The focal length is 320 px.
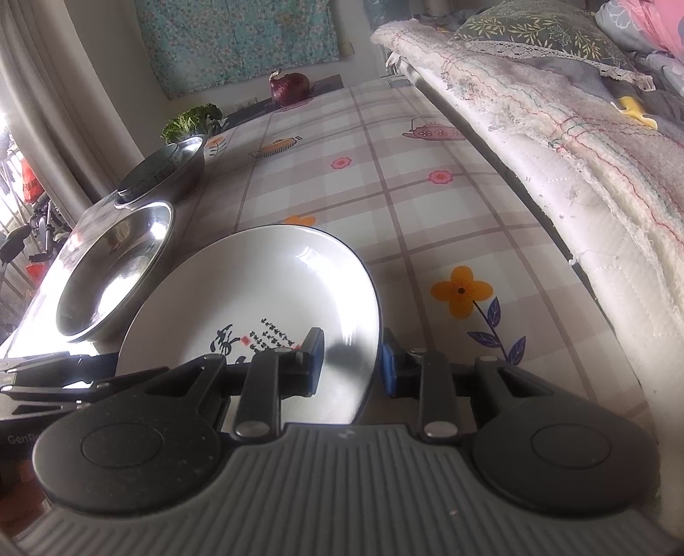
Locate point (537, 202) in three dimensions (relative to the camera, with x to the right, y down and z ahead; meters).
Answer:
(0.142, -0.044, 0.206)

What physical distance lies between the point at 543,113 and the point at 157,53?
2319mm

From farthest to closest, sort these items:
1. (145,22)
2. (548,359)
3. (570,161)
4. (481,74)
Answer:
(145,22), (481,74), (570,161), (548,359)

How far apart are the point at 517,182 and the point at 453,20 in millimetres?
636

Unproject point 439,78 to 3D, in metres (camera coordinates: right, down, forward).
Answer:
(0.124, -0.246, 0.367)

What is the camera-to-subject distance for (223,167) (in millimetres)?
412

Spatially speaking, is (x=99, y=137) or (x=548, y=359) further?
(x=99, y=137)

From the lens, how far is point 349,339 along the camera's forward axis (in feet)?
0.46

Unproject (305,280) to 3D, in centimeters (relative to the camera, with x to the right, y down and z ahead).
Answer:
(-2.2, 1.1, 17.4)

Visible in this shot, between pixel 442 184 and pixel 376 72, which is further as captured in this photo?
pixel 376 72

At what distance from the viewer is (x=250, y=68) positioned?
1734 millimetres

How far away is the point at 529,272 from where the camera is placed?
0.564 feet

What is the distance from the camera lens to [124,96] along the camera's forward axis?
4.390 feet

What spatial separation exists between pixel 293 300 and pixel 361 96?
40.0cm

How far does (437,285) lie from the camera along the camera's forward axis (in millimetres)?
185

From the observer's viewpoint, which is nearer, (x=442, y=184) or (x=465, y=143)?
(x=442, y=184)

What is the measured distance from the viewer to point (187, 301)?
0.19 m

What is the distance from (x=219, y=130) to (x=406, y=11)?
4.858 feet

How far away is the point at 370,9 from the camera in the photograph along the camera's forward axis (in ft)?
4.62

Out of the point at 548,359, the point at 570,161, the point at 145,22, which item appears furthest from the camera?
the point at 145,22

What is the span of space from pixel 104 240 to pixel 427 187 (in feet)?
1.26

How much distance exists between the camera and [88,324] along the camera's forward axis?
0.26 meters

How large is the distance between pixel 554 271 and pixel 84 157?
194.0cm
